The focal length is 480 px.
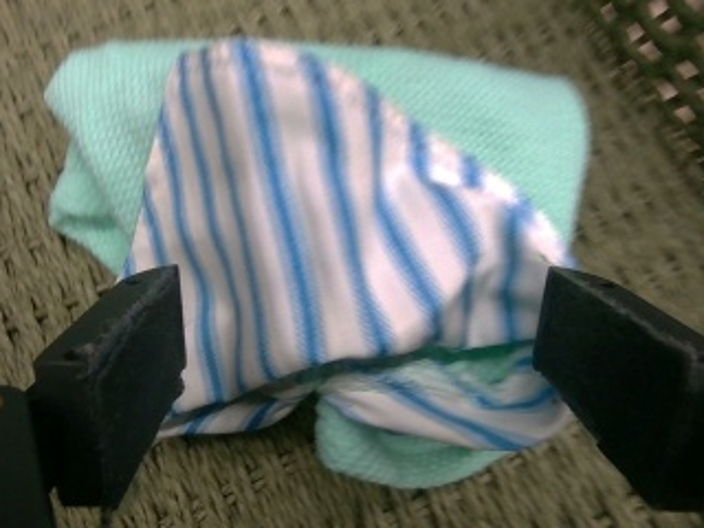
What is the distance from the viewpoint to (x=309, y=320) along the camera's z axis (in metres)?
0.111

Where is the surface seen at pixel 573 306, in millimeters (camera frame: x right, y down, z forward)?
(39, 8, 88)

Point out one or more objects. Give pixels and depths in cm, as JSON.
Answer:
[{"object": "mint-green cloth", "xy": [500, 122], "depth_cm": 13.5}, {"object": "blue-striped white cloth", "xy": [326, 251], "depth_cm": 11.1}]

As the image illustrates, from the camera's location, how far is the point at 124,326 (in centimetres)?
7.0

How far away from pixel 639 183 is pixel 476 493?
0.389ft

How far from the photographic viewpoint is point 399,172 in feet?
0.373

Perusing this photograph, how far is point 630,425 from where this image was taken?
0.246 feet

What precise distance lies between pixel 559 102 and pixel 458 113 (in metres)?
0.031

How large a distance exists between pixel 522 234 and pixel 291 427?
9.4 centimetres

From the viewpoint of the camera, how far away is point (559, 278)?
9.1 centimetres

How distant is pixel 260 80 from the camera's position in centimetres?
11.0

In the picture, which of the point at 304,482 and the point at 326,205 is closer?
the point at 326,205

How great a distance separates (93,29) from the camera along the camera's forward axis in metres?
0.176

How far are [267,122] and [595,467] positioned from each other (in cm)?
14.1

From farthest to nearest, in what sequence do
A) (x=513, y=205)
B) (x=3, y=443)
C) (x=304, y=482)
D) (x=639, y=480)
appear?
(x=304, y=482) → (x=513, y=205) → (x=639, y=480) → (x=3, y=443)

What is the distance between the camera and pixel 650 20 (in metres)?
0.166

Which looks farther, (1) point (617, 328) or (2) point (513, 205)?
(2) point (513, 205)

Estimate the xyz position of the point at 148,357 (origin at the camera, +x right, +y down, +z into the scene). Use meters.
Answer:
(-0.034, 0.016, 0.077)
